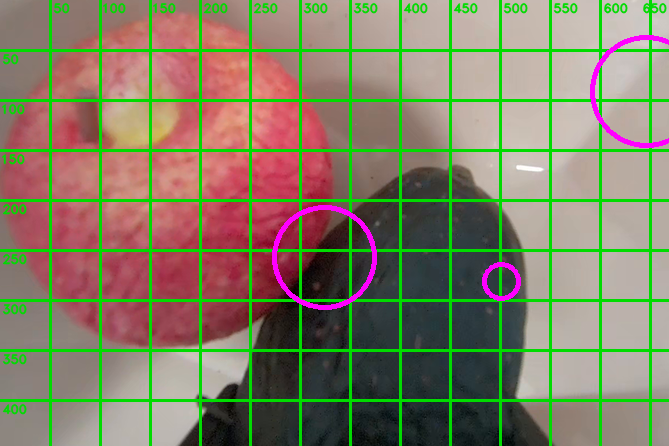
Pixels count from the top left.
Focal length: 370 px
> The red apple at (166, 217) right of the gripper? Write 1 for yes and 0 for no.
0
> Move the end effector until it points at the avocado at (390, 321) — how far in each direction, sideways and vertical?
Right by 0.2 in, up by 1.6 in.
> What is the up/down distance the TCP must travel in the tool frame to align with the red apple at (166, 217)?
Up by 2.3 in.
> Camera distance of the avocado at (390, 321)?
Around 2.6 in.
